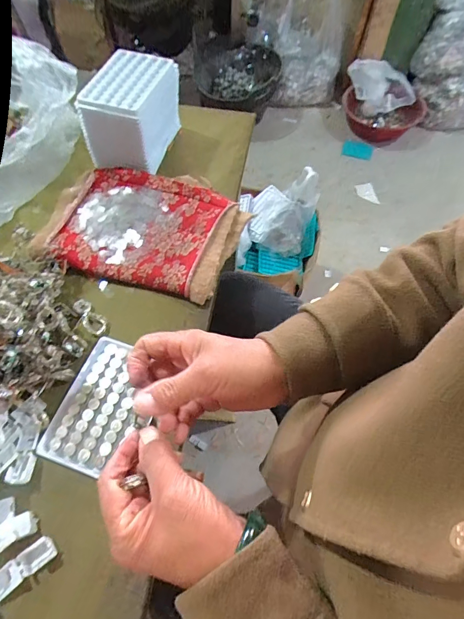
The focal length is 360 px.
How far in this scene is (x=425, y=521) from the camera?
179 millimetres

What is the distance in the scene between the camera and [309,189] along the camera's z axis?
92.0 centimetres

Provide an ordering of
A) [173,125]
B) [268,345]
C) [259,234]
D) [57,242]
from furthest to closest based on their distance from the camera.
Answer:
[259,234], [173,125], [57,242], [268,345]

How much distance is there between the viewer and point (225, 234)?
0.46 metres

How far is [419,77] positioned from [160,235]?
165.9cm

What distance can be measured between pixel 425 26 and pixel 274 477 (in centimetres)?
172.7

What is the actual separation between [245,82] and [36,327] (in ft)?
5.54

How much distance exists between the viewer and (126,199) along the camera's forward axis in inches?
18.78

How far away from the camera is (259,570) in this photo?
21.3cm

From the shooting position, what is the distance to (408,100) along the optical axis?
60.96 inches

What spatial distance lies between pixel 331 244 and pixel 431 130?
80.2cm

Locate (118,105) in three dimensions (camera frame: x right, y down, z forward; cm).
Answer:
(-14.1, -25.4, 44.7)

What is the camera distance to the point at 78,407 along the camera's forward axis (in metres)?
0.36

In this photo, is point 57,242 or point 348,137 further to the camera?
point 348,137

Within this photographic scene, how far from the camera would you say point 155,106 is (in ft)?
1.57

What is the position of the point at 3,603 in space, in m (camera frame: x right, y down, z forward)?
(-0.185, 0.238, 0.290)

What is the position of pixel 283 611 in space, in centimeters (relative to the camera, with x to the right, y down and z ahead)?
(3.0, 17.3, 20.7)

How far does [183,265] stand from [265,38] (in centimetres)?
159.0

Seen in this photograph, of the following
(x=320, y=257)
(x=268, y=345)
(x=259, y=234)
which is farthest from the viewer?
(x=320, y=257)

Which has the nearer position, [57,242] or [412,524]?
[412,524]

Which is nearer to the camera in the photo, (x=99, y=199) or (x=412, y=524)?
(x=412, y=524)

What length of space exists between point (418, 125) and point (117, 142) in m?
1.58

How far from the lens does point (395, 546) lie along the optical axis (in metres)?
0.18
